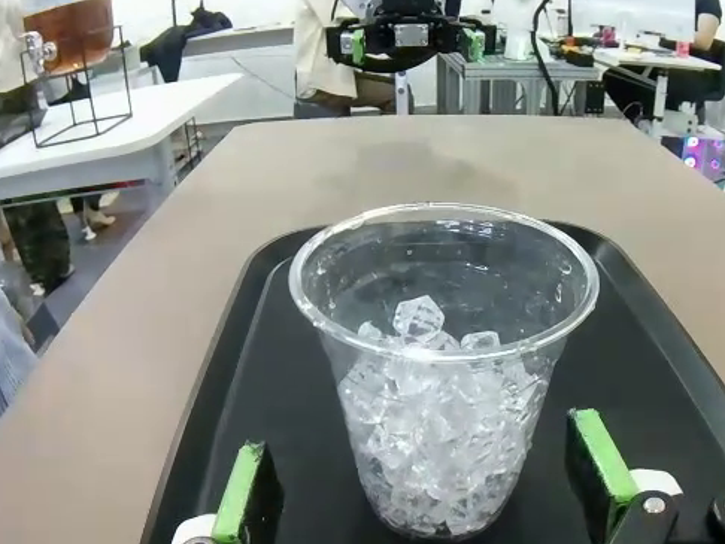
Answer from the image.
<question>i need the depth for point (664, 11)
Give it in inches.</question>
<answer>74.7 in</answer>
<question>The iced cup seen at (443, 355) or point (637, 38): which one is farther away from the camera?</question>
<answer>point (637, 38)</answer>
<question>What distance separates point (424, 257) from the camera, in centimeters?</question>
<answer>19.7 cm</answer>
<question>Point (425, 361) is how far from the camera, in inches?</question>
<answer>5.2 in</answer>
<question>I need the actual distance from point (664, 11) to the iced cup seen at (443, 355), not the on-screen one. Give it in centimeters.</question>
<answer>247.4 cm</answer>
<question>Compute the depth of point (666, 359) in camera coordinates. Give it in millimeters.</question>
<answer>273 mm</answer>
